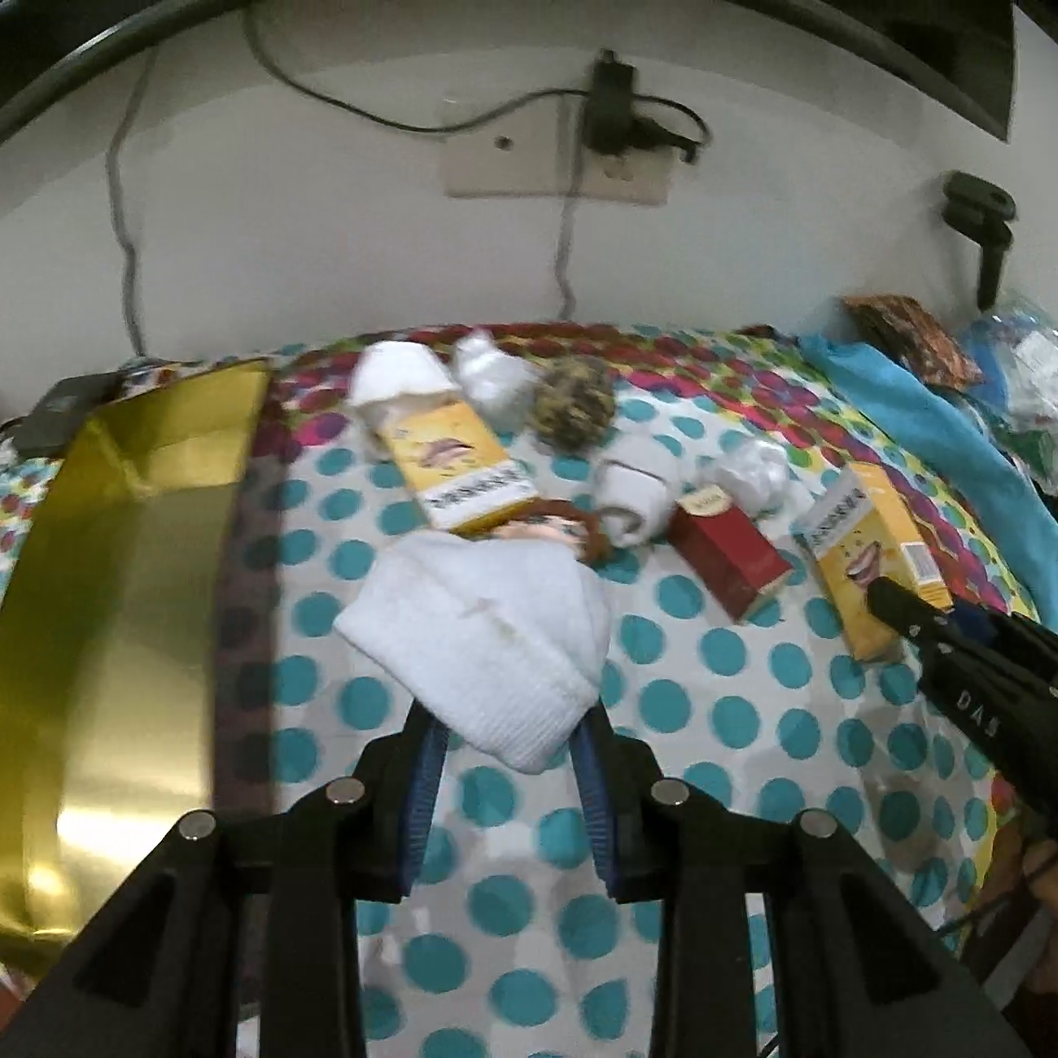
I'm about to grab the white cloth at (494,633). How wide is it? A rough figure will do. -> 56mm.
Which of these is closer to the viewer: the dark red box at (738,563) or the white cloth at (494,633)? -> The white cloth.
